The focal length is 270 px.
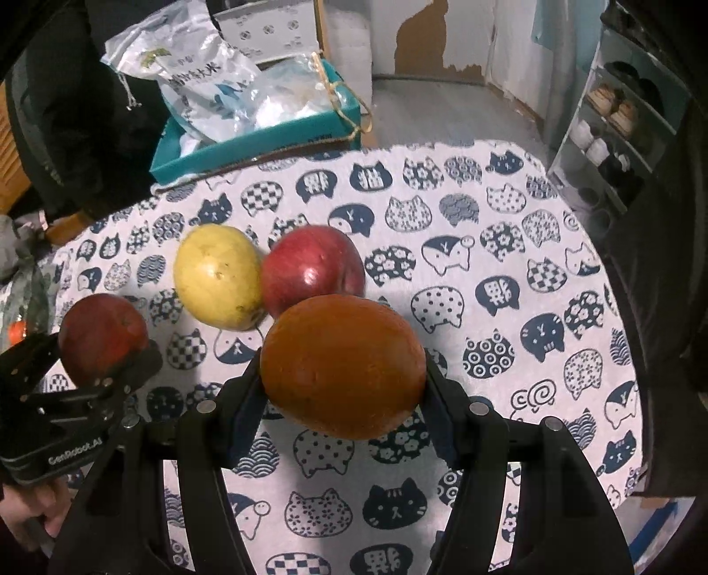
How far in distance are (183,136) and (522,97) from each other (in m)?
1.602

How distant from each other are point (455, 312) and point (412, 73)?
1.569 metres

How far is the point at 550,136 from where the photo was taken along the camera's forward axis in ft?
2.703

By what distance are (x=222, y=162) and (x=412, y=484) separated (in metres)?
0.451

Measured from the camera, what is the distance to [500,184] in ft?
0.750

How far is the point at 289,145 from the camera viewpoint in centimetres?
37.4

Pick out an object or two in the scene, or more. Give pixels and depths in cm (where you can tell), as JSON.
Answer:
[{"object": "orange fruit", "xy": [343, 365], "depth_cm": 7.8}, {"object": "shelf", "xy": [620, 115]}, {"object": "table", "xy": [509, 274], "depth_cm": 19.4}]

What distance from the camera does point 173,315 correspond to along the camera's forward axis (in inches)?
8.24

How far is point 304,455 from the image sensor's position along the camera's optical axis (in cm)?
15.4

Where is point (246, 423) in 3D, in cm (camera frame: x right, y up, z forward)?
(-3.0, -4.3, 7.5)

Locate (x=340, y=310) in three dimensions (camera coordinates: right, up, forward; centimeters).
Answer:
(0.0, -0.8, 8.8)

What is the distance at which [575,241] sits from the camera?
0.601 feet

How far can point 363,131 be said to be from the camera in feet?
1.296

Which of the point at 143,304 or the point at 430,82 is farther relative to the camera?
the point at 430,82

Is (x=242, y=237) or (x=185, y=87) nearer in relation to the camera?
(x=242, y=237)

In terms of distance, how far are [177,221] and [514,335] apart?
32.3 centimetres

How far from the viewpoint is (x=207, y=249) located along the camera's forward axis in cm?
16.2

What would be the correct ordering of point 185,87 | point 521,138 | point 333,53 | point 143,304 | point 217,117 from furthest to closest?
point 521,138 → point 333,53 → point 217,117 → point 185,87 → point 143,304
